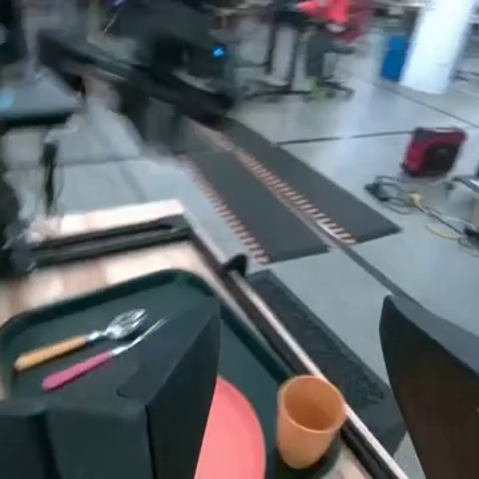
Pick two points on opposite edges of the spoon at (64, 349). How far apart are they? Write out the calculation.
Actual span ≈ 20.7 cm
Edges: (15, 369), (147, 316)
Span in pixels = √((147 − 15)² + (369 − 316)²) = 142 px
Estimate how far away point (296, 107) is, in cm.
516.6
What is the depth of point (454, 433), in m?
0.074
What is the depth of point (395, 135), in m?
4.832
